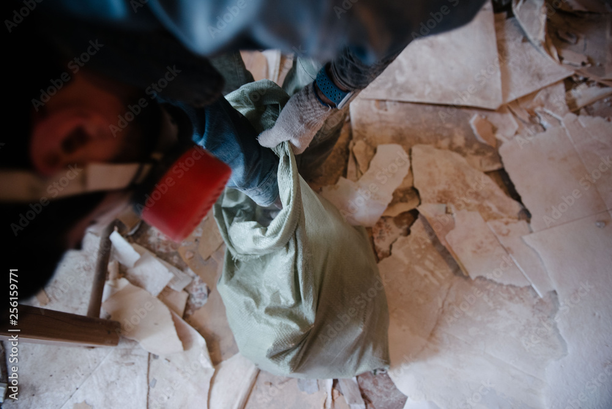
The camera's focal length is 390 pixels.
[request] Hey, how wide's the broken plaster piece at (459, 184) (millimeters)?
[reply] Around 232 mm across.
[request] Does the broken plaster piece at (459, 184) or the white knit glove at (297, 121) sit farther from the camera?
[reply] The broken plaster piece is further.
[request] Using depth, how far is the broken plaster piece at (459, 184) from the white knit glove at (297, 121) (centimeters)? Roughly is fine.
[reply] Just about 65 cm.
